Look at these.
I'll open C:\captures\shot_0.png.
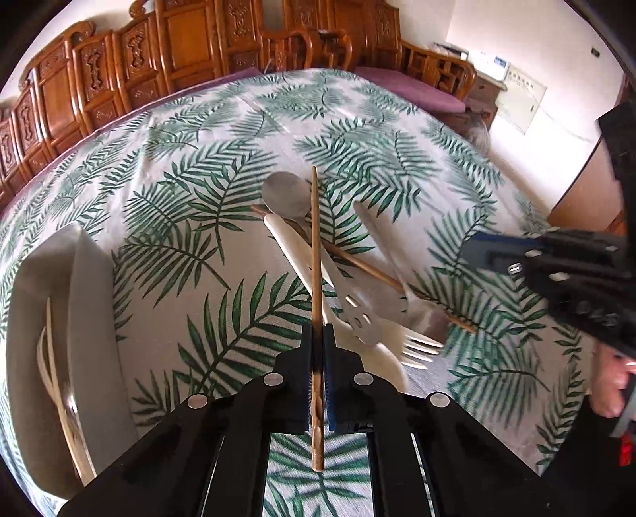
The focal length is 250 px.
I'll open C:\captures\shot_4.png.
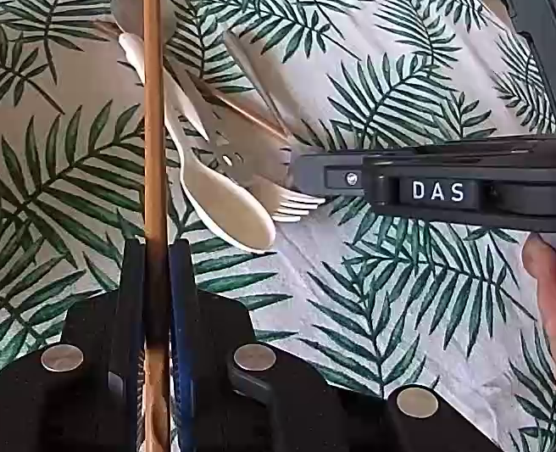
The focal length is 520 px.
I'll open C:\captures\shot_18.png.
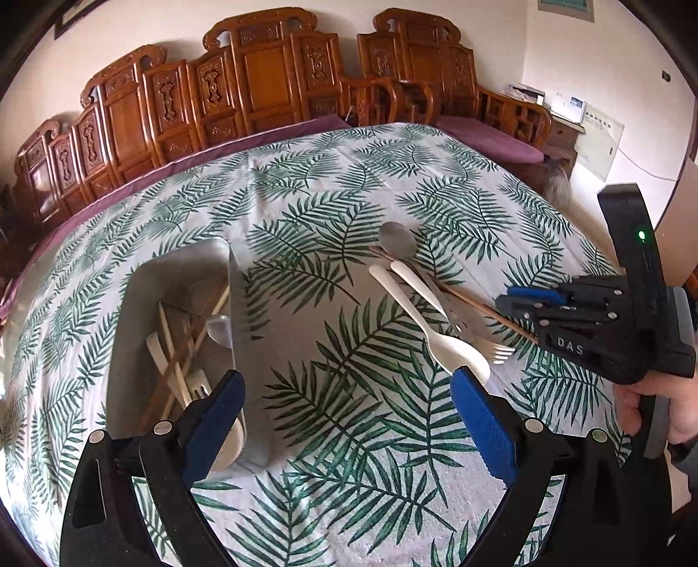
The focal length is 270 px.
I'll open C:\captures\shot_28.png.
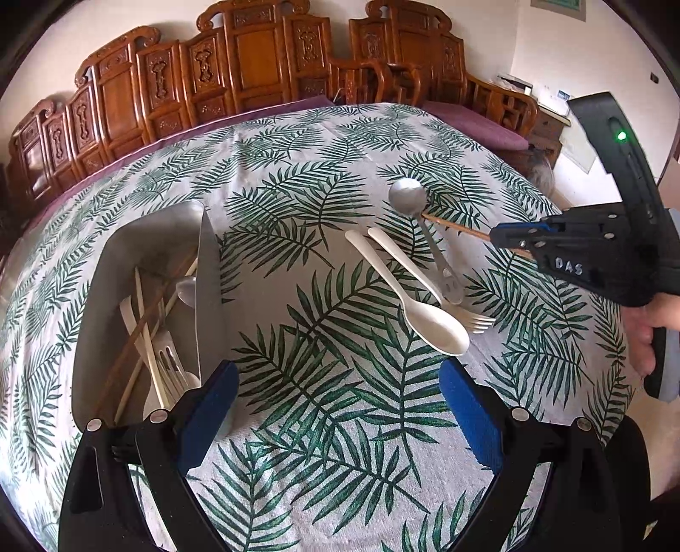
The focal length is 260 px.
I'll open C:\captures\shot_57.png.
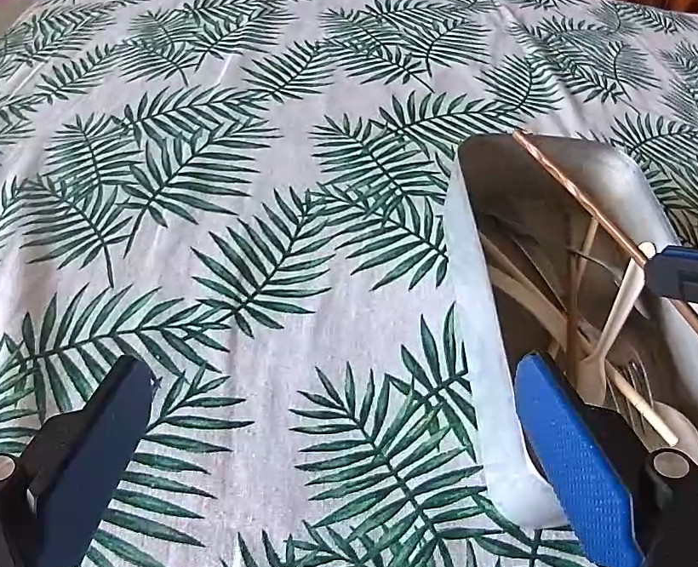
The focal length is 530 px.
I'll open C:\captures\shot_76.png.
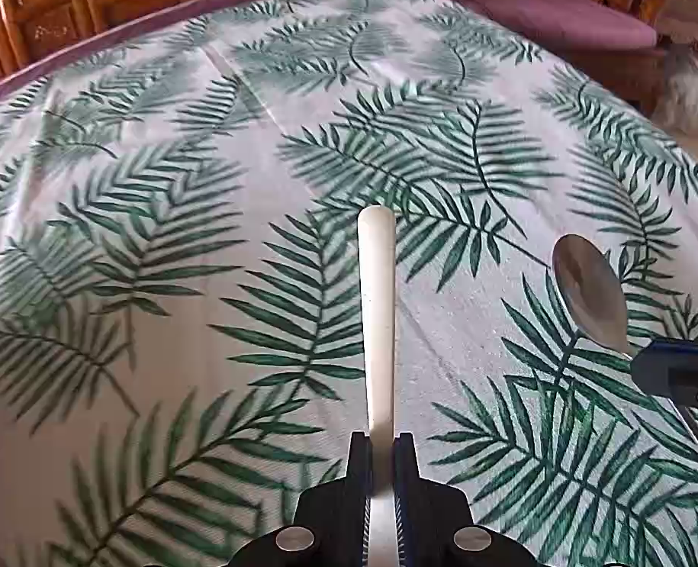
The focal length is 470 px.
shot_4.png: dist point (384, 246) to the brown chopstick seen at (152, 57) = 6.7 in
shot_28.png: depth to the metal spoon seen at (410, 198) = 10.6 in
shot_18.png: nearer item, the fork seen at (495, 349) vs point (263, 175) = the fork seen at (495, 349)
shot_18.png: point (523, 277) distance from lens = 10.4 in
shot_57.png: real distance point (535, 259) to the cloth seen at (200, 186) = 8.6 in
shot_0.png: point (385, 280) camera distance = 6.8 in
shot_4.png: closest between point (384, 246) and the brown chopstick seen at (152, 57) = the brown chopstick seen at (152, 57)
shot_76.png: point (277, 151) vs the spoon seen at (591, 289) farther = point (277, 151)
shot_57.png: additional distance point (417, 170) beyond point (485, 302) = 4.8 in
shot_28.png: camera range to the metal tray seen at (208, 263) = 7.6 in
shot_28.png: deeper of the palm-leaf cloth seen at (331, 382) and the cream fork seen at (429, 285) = the cream fork
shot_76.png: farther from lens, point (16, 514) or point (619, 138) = point (619, 138)
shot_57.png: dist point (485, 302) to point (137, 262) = 7.6 in
